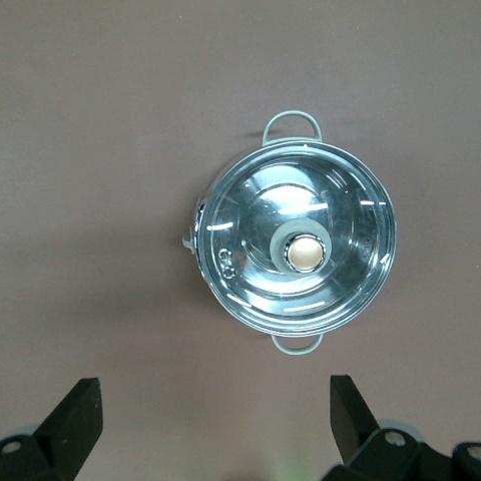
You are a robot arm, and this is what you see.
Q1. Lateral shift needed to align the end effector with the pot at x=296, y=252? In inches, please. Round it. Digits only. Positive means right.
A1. 3

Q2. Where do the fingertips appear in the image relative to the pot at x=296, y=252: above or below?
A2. below

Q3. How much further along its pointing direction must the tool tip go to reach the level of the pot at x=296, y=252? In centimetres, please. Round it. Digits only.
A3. 26

